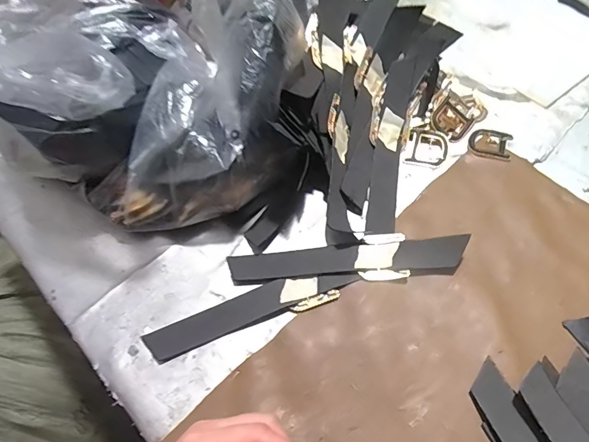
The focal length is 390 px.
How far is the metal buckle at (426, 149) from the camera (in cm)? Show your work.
Edges: (410, 140), (448, 147)
Physical size ≈ 4.5 cm
Size in pixels = sqrt((448 - 410)^2 + (147 - 140)^2) = 39 px
Depth = focal length * physical size / size in pixels = 390 * 4.5 / 39 = 45.0 cm
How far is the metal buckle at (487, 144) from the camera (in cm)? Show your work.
Edges: (468, 146), (509, 152)
Physical size ≈ 4.9 cm
Size in pixels = sqrt((509 - 468)^2 + (152 - 146)^2) = 41 px
Depth = focal length * physical size / size in pixels = 390 * 4.9 / 41 = 46.6 cm
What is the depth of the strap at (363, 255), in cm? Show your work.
Edges: (230, 272), (463, 252)
Physical size ≈ 22.5 cm
Size in pixels = sqrt((463 - 230)^2 + (272 - 252)^2) = 234 px
Depth = focal length * physical size / size in pixels = 390 * 22.5 / 234 = 37.5 cm
